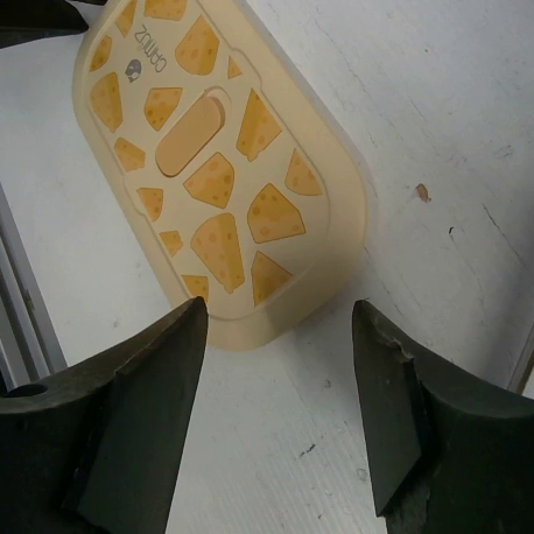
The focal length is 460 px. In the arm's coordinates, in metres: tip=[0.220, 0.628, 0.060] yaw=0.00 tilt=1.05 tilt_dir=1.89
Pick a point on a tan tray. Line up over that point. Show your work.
Tan tray: pixel (236, 184)
Spot straight below the gripper: (321, 310)
Error right in the picture ≈ -0.036 m
Error up in the picture ≈ 0.052 m
Picture right, in the arm's axes = (cos(yaw), sin(yaw)) = (cos(0.00), sin(0.00)) = (1.000, 0.000)
Picture up, in the arm's axes = (-sin(yaw), cos(yaw)) = (0.000, 1.000)
Move = error right × picture right + error up × picture up = -0.036 × (1.000, 0.000) + 0.052 × (0.000, 1.000) = (-0.036, 0.052) m
Goal = tip + move = (0.220, 0.628) + (-0.036, 0.052) = (0.184, 0.680) m
Length of the move = √((-0.036)² + 0.052²) = 0.063 m
Lined up before the move (within 0.02 m)? 0.063 ≥ 0.02, so no
